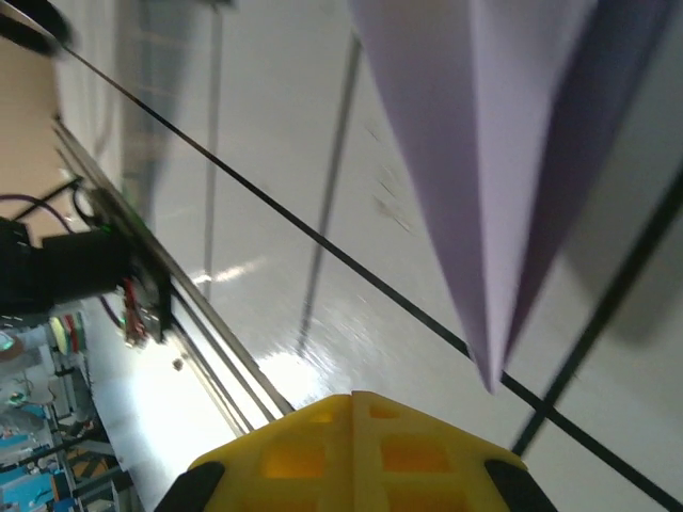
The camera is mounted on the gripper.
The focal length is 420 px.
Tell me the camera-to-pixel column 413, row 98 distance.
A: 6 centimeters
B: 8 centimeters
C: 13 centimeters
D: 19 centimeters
C
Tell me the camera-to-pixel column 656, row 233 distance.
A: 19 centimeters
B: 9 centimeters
B
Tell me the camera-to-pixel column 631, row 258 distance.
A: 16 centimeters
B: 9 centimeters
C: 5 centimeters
B
